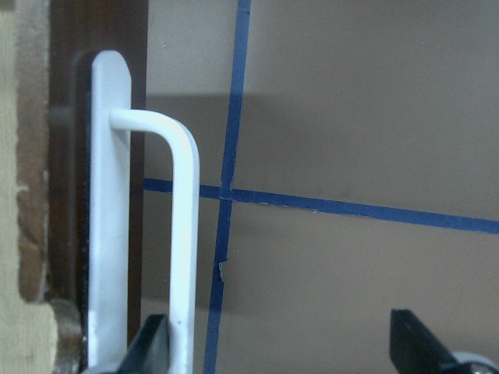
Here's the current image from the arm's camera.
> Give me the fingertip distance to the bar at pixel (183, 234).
6.1 cm
